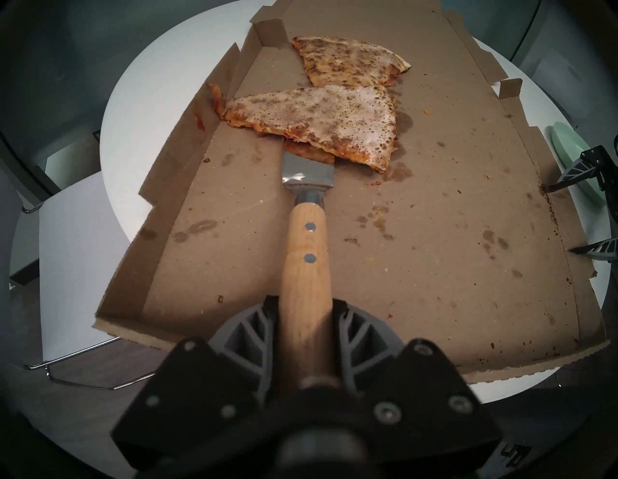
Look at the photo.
(1) How far does the camera sit from the spatula at x=305, y=234? A rough figure will do.
Solution: ~5 inches
(2) How far does the camera sit from the pizza slice at x=321, y=124? A rough figure will do.
Solution: ~9 inches
(3) How far does the camera sit from the surface at x=458, y=157? A rough figure will do.
Solution: ~10 inches
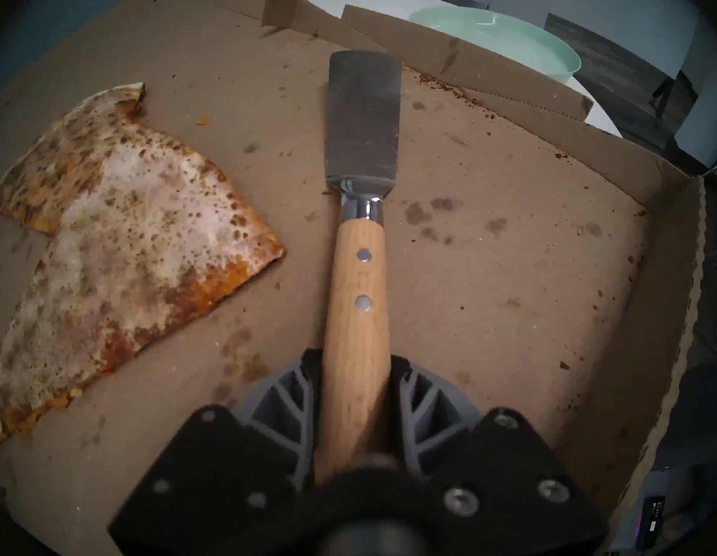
(4) How far does the camera sit from the spatula at x=362, y=119? A rough figure will do.
Solution: ~7 inches
(5) How far does the camera sit from the surface at x=467, y=304? A rough figure will do.
Solution: ~5 inches
(6) How far does the camera sit from the surface at x=472, y=187? A rough figure will do.
Solution: ~7 inches
